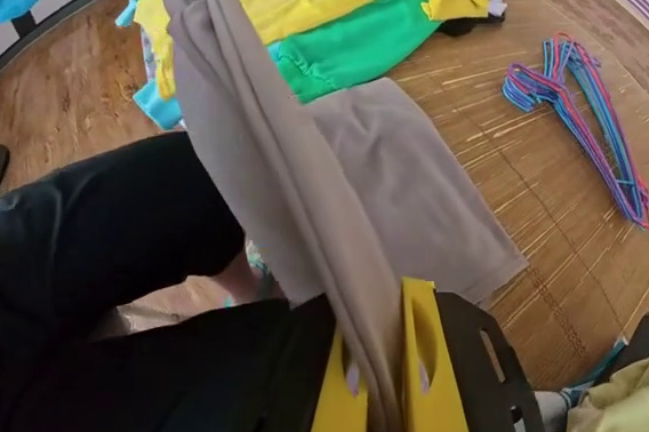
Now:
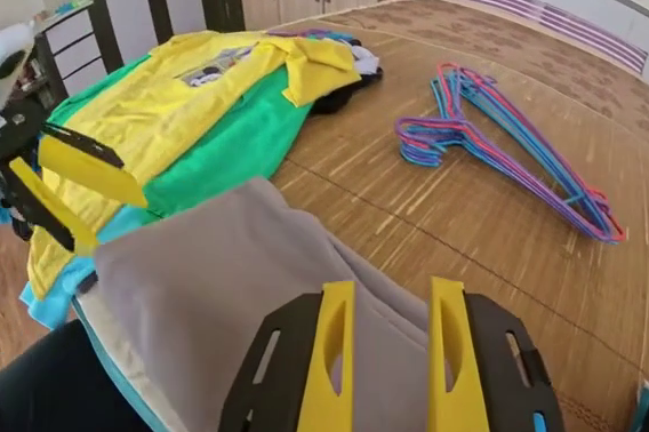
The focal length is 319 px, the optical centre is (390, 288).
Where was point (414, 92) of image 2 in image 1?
[528, 44]
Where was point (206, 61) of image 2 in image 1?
out of view
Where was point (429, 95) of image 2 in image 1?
[539, 52]
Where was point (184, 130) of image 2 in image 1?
[330, 5]
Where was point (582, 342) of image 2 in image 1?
[588, 284]
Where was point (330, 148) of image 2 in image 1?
[447, 63]
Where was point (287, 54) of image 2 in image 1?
out of view
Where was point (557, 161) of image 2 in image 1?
[622, 149]
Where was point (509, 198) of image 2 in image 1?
[573, 159]
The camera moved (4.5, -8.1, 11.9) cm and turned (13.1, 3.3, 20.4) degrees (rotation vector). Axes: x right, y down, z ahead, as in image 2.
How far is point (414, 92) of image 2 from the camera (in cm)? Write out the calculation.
Same point in image 1: (528, 44)
Lens distortion: too large to triangulate
Depth ≈ 70.5 cm
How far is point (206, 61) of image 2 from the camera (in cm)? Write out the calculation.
Same point in image 1: out of view, so can't triangulate
Depth ≈ 63.1 cm
